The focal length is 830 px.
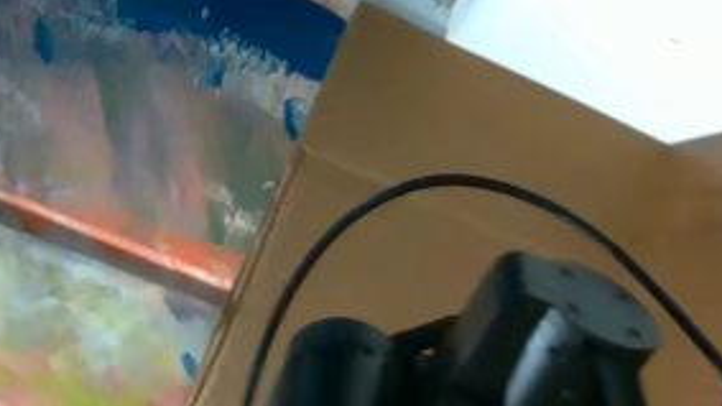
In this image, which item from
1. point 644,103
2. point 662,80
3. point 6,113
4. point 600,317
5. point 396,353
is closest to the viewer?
point 600,317

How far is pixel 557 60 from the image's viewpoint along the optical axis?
102.7 centimetres

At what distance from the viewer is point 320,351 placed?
35.6 cm

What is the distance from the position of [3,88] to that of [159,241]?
0.897 feet

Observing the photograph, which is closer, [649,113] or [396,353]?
[396,353]

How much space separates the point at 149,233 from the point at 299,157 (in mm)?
225

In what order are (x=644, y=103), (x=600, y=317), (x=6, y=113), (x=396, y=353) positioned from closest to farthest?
(x=600, y=317) → (x=396, y=353) → (x=644, y=103) → (x=6, y=113)

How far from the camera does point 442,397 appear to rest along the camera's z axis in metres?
0.32

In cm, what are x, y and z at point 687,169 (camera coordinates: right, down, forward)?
(42.9, -4.4, 106.0)

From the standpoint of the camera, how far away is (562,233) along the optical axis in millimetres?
1153

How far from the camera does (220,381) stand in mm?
1127

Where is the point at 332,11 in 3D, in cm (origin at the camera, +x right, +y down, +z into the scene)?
(-3.4, -25.4, 115.5)

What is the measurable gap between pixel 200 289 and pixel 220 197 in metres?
0.13

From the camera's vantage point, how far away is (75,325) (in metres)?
1.13

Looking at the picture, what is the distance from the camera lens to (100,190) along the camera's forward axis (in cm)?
113.6

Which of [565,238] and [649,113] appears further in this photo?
[565,238]

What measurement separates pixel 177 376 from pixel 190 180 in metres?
0.27

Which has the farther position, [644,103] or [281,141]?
[281,141]

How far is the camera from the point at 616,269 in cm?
114.8

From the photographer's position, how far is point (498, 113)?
45.43 inches

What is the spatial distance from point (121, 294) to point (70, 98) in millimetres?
264

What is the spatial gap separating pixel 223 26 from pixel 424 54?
0.27 metres

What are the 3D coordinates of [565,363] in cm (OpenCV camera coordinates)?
(7.6, 6.0, 29.8)
